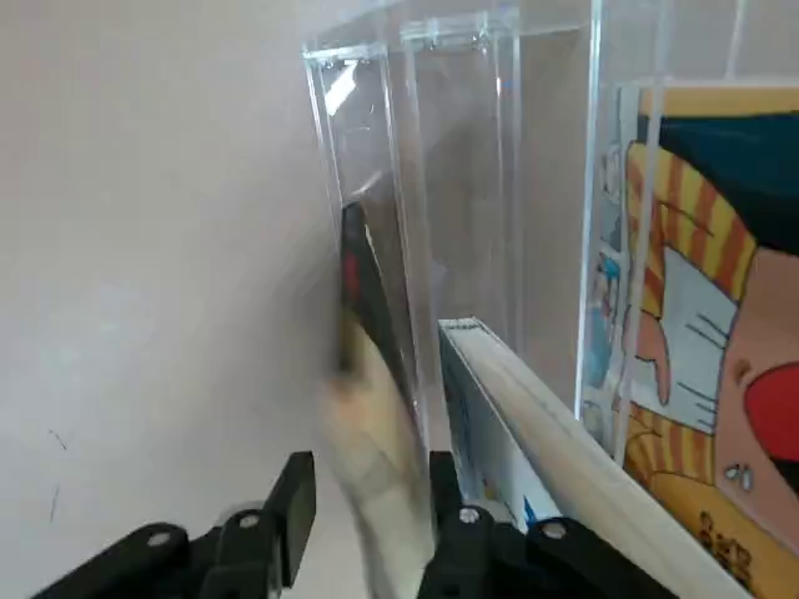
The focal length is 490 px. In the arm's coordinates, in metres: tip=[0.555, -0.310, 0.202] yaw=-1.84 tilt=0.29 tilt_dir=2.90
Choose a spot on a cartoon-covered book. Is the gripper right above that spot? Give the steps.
Cartoon-covered book: at (699, 312)
Going straight down, the gripper lands at: (376, 442)
Offset right in the picture ≈ 0.081 m
Offset up in the picture ≈ 0.063 m
Picture right, in the arm's axes = (cos(yaw), sin(yaw)) = (cos(-1.84), sin(-1.84)) = (-0.266, -0.964)
Picture up, in the arm's axes = (-sin(yaw), cos(yaw)) = (0.964, -0.266)
Move = offset right × picture right + offset up × picture up = 0.081 × (-0.266, -0.964) + 0.063 × (0.964, -0.266) = (0.039, -0.095) m
Goal = tip + move = (0.555, -0.310) + (0.039, -0.095) = (0.594, -0.405) m
Distance to move = √(0.039² + (-0.095)²) = 0.103 m
Lined up (within 0.02 m)? 0.103 ≥ 0.02, so no
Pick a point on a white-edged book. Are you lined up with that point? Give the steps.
White-edged book: at (536, 426)
Going straight down, the gripper lands at: (376, 442)
Offset right in the picture ≈ 0.056 m
Offset up in the picture ≈ 0.004 m
Picture right, in the arm's axes = (cos(yaw), sin(yaw)) = (cos(-1.84), sin(-1.84)) = (-0.266, -0.964)
Picture up, in the arm's axes = (-sin(yaw), cos(yaw)) = (0.964, -0.266)
Move = offset right × picture right + offset up × picture up = 0.056 × (-0.266, -0.964) + 0.004 × (0.964, -0.266) = (-0.011, -0.055) m
Goal = tip + move = (0.555, -0.310) + (-0.011, -0.055) = (0.544, -0.365) m
Distance to move = √((-0.011)² + (-0.055)²) = 0.056 m
Lined up (within 0.02 m)? 0.056 ≥ 0.02, so no
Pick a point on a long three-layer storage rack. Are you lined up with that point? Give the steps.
Long three-layer storage rack: at (412, 75)
Going straight down, the gripper lands at: (376, 442)
Offset right in the picture ≈ 0.017 m
Offset up in the picture ≈ 0.121 m
Picture right, in the arm's axes = (cos(yaw), sin(yaw)) = (cos(-1.84), sin(-1.84)) = (-0.266, -0.964)
Picture up, in the arm's axes = (-sin(yaw), cos(yaw)) = (0.964, -0.266)
Move = offset right × picture right + offset up × picture up = 0.017 × (-0.266, -0.964) + 0.121 × (0.964, -0.266) = (0.112, -0.049) m
Goal = tip + move = (0.555, -0.310) + (0.112, -0.049) = (0.667, -0.359) m
Distance to move = √(0.112² + (-0.049)²) = 0.122 m
Lined up (within 0.02 m)? 0.122 ≥ 0.02, so no
